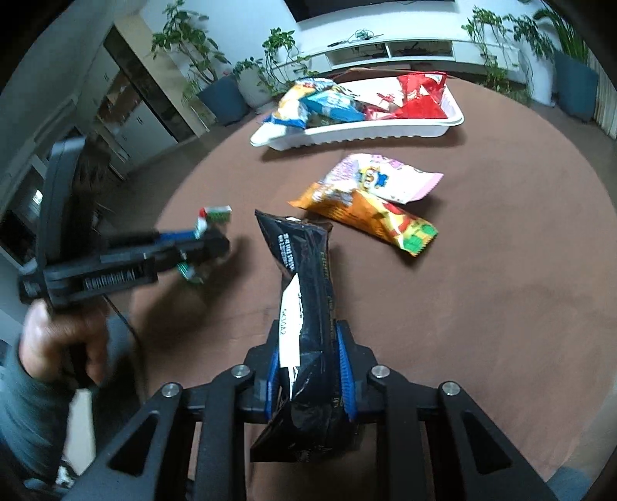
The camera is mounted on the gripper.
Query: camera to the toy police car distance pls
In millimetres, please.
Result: toy police car not visible
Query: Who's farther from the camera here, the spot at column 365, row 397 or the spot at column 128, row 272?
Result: the spot at column 128, row 272
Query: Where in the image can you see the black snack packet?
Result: column 304, row 292
